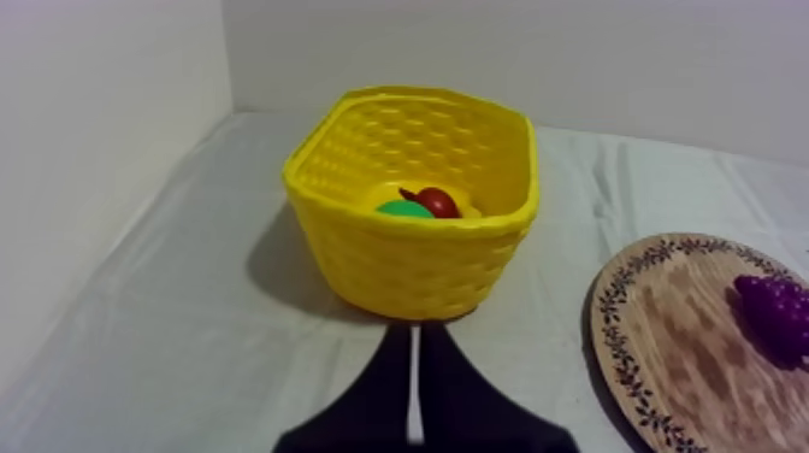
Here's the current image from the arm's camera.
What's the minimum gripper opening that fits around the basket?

17.1 cm

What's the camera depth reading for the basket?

31.8 cm

